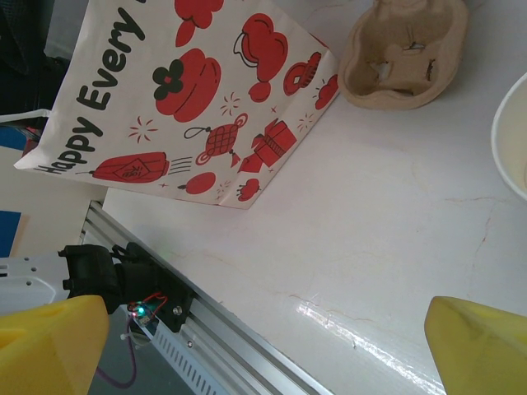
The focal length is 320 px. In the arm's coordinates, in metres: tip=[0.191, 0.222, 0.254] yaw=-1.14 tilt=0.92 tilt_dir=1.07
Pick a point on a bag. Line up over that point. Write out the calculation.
Bag: pixel (185, 102)
Where the gripper would land: (436, 285)
Offset right in the picture ≈ -0.135 m
Offset up in the picture ≈ 0.144 m
Picture right, in the arm's axes = (cos(yaw), sin(yaw)) = (cos(-1.14), sin(-1.14)) = (0.418, -0.909)
Picture up, in the arm's axes = (-sin(yaw), cos(yaw)) = (0.909, 0.418)
Move = offset right · picture right + offset up · picture up = -0.135 · (0.418, -0.909) + 0.144 · (0.909, 0.418) = (0.074, 0.183) m
Target = tip + move = (0.191, 0.222) + (0.074, 0.183) = (0.265, 0.405) m
Distance to move = √(0.074² + 0.183²) = 0.197 m
Lined up to begin with (within 0.02 m)? 0.197 ≥ 0.02, so no
